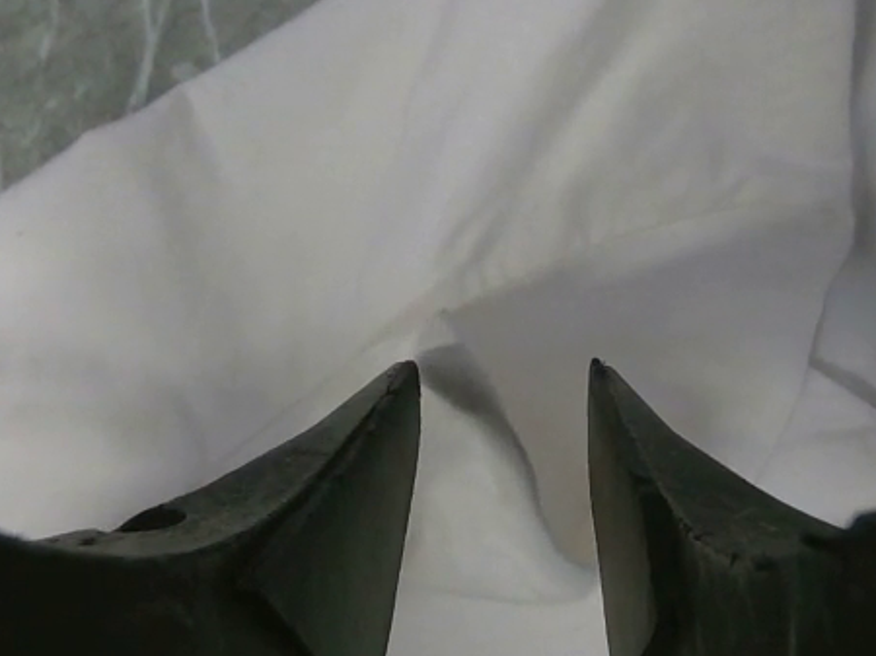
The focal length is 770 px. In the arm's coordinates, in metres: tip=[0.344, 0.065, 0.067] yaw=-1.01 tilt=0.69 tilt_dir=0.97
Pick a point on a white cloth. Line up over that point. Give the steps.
White cloth: at (561, 141)
Where the gripper would land: (575, 308)
Offset right in the picture ≈ -0.004 m
Offset up in the picture ≈ 0.043 m
Picture right, in the arm's axes = (cos(yaw), sin(yaw)) = (cos(-1.01), sin(-1.01)) = (0.532, -0.847)
Picture up, in the arm's axes = (-sin(yaw), cos(yaw)) = (0.847, 0.532)
Move = offset right * picture right + offset up * picture up = -0.004 * (0.532, -0.847) + 0.043 * (0.847, 0.532) = (0.034, 0.026) m
Goal = tip + move = (0.344, 0.065) + (0.034, 0.026) = (0.378, 0.091) m
Length of the move = sqrt(0.034^2 + 0.026^2) = 0.043 m
Lined up before the move (within 0.02 m)? 0.043 >= 0.02, so no
